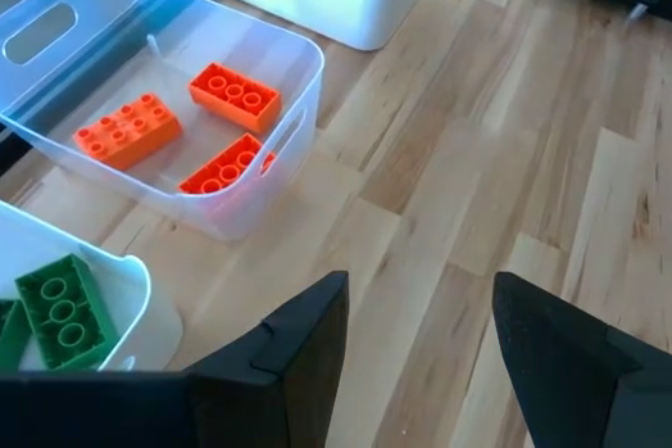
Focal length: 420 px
Q: Setting something down next to the orange-red block at (217, 173) but not between the green block at (75, 333) and the orange-red block at (217, 173), which side of the orange-red block at (217, 173) should it go, right or left? Format: JSON
A: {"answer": "right"}
Q: If a tool sweeps the green block at (75, 333) leftward in the camera image, does the green block at (75, 333) get closer to the orange-red block at (217, 173)? Format: JSON
A: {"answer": "no"}
Q: Scanning sideways across the image, starting from which edge, left or right, would the white bin at (21, 244) turn up sooner? Format: JSON
A: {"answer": "left"}
